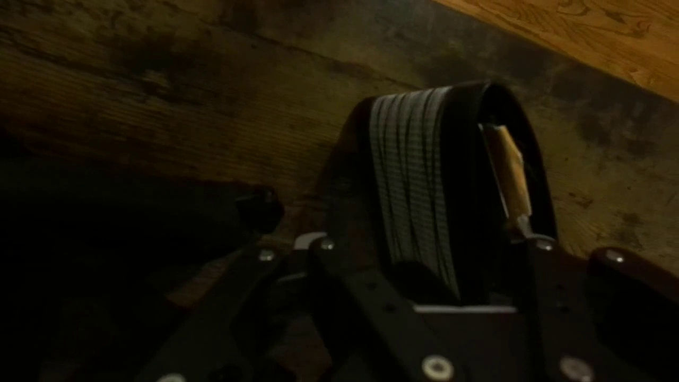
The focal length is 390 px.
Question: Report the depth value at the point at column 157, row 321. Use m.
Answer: About 0.219 meters

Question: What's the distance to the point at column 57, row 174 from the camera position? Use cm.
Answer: About 12.0 centimeters

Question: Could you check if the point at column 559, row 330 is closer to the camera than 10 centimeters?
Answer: Yes

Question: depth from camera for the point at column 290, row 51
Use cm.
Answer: About 21.1 centimeters

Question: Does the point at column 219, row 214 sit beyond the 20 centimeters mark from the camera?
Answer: No

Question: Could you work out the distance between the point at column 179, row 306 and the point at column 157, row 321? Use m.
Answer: About 0.014 meters

